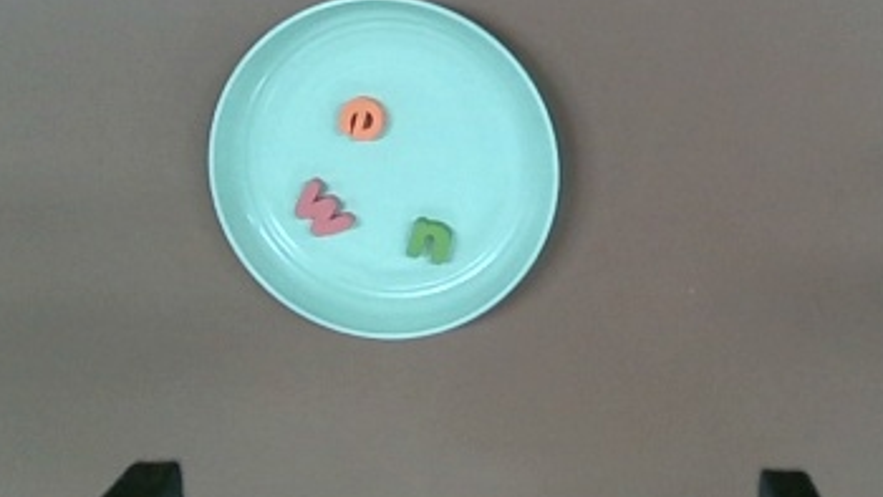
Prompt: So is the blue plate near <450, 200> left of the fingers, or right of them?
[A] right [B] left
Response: B

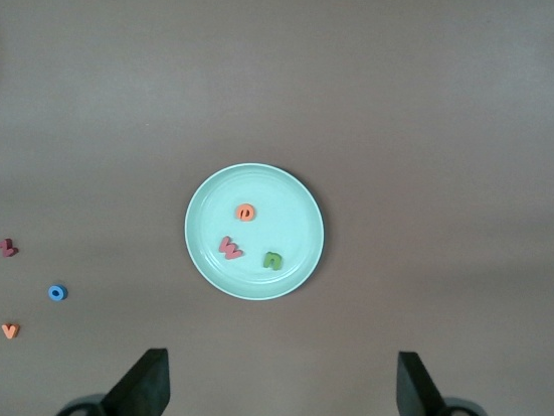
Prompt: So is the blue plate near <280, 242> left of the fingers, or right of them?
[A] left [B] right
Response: A

